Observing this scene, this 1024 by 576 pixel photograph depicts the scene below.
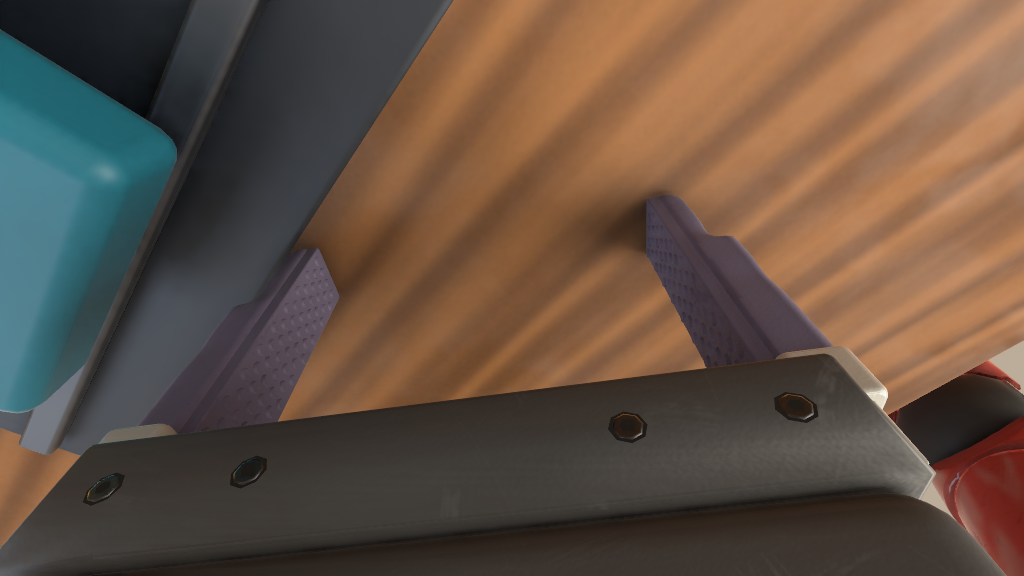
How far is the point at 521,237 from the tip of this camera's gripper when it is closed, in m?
0.013

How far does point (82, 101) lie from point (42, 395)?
0.269ft

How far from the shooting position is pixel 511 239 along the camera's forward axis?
0.150m

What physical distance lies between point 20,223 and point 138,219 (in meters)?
0.019

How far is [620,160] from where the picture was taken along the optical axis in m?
0.137

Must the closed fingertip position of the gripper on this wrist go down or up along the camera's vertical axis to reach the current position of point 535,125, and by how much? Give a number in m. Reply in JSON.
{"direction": "up", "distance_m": 0.033}

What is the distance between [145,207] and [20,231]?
0.021m

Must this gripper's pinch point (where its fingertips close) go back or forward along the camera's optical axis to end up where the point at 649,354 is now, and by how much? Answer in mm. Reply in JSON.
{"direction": "forward", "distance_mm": 27}

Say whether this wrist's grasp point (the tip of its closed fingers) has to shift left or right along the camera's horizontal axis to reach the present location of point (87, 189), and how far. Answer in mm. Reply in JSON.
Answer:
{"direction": "left", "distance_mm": 72}

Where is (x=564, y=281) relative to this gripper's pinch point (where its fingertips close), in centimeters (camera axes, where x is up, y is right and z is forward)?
(-1.0, 2.7, 0.8)

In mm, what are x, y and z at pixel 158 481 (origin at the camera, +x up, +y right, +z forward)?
(-26, -48, 63)

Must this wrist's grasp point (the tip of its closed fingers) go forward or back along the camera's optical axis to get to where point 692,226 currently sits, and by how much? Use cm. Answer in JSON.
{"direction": "back", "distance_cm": 2.8}

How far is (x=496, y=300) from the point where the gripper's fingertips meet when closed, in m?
0.021

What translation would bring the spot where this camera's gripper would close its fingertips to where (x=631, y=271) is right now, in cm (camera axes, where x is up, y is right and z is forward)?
(-0.7, 5.0, 0.6)

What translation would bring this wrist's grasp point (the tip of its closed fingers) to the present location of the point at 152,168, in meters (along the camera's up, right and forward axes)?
(0.013, -0.067, -0.053)

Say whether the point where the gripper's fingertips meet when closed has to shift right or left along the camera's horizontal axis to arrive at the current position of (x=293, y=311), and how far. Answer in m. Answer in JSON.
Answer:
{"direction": "left", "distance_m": 0.052}

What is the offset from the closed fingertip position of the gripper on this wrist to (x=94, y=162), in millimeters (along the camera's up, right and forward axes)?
(11, -70, -64)

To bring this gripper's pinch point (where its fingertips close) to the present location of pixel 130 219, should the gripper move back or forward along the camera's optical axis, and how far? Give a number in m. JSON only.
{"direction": "back", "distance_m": 0.049}

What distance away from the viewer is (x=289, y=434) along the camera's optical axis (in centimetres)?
6.7

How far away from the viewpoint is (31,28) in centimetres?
11.4
